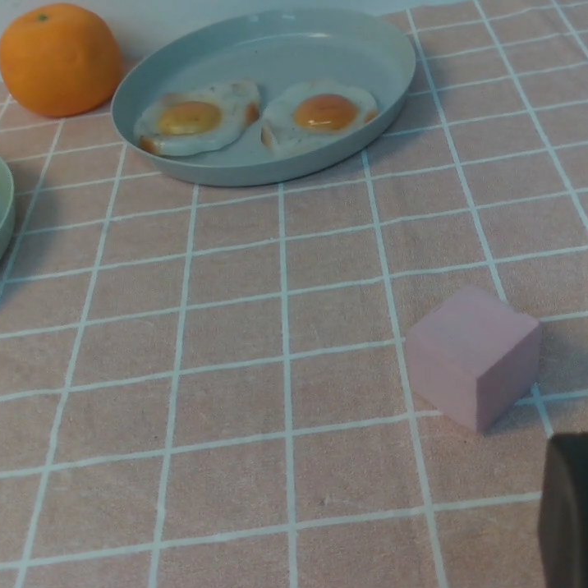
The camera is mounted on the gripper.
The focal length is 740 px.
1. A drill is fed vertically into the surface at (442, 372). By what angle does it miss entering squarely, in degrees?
89
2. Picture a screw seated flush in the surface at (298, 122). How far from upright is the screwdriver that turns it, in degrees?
12
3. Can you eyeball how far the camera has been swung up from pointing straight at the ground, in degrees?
48
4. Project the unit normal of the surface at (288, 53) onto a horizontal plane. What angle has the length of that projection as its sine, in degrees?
4
